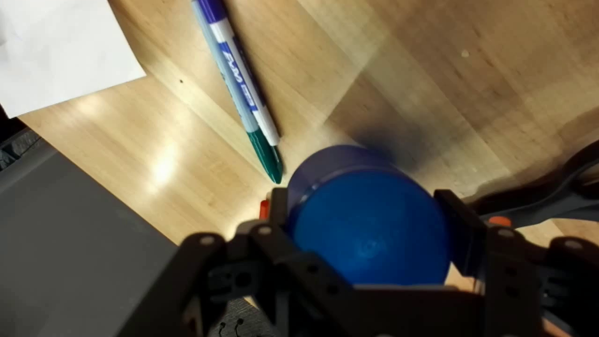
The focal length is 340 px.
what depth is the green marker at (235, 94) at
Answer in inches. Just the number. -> 8.9
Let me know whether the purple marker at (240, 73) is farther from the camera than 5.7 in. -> Yes.
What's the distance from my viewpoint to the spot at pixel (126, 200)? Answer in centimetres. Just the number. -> 45.4
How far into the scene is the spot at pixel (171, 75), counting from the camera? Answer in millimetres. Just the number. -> 254
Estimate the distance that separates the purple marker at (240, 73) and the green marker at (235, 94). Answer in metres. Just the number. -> 0.018
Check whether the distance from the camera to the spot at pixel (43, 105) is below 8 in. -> No.
